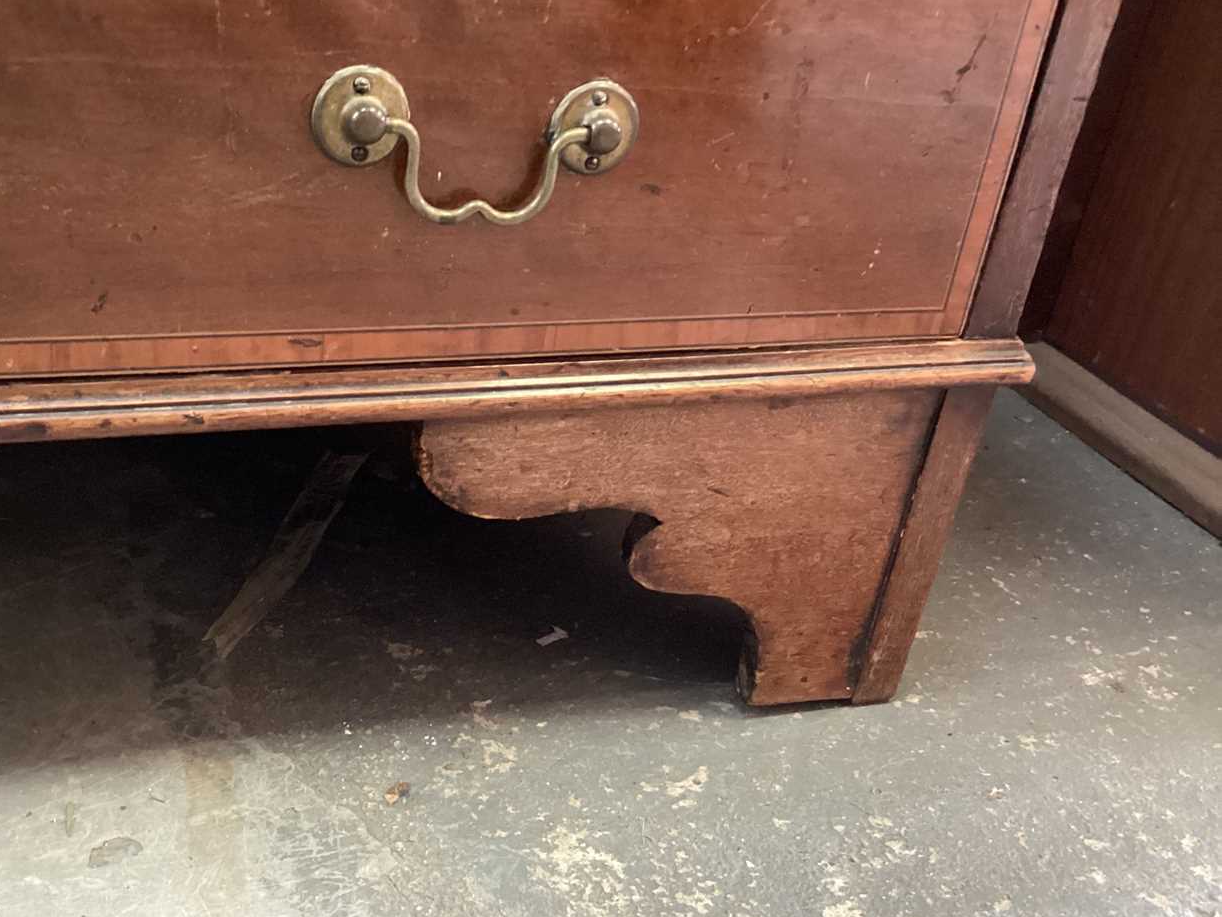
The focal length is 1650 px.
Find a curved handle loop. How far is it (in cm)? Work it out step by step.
Position in the image: (385, 123)
Opposite edges: (310, 123), (631, 147)
Apparent span = sqrt((631 - 310)^2 + (147 - 123)^2) = 322 px
Real span: about 12.2 cm
Depth = focal length * real span / apparent span = 1650 * 12.2 / 322 = 62.5 cm
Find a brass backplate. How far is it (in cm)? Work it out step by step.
Position in the image: (340, 100)
Opposite edges: (330, 156), (381, 67)
Apparent span = sqrt((381 - 330)^2 + (156 - 67)^2) = 103 px
Real span: about 3.8 cm
Depth = focal length * real span / apparent span = 1650 * 3.8 / 103 = 60.9 cm
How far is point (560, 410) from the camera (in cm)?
70.3
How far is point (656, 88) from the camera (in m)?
0.64
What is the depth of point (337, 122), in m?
0.62
